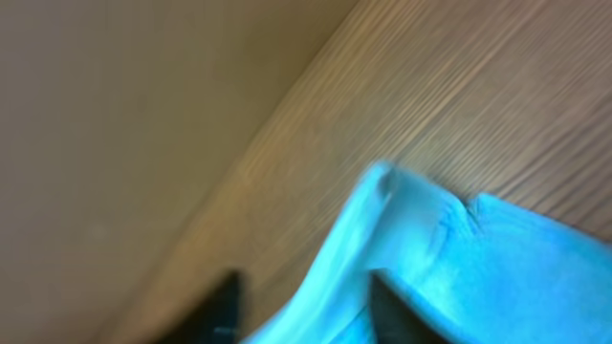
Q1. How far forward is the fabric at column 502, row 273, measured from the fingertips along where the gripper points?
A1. roughly 5.1 inches

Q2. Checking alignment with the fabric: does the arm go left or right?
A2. right

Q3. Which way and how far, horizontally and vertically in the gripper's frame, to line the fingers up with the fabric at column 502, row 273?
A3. right 6.6 inches, down 4.5 inches

